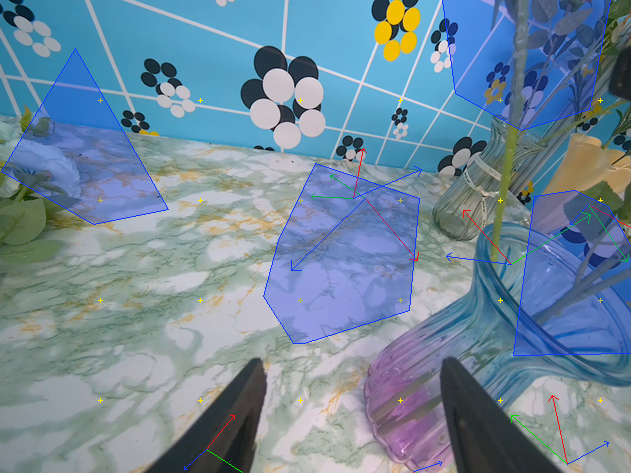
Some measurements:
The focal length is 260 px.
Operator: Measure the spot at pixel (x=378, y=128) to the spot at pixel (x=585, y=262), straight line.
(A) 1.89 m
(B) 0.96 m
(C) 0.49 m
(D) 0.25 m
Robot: C
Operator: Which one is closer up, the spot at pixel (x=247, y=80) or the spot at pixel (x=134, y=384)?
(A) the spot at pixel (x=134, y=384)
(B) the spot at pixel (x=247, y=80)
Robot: A
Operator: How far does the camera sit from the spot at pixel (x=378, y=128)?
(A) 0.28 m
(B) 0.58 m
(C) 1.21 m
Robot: B
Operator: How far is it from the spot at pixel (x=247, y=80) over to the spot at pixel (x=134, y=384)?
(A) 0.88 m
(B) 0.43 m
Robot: B
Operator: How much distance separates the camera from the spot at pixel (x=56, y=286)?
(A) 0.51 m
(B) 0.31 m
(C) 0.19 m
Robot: B
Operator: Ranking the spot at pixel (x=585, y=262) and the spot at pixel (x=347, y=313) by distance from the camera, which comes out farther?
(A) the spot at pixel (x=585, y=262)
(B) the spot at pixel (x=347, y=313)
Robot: B
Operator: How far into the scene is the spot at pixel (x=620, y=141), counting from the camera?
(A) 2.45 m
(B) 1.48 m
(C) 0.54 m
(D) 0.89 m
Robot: C
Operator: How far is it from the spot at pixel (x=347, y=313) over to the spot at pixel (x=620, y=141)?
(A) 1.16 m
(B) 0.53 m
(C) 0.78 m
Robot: C
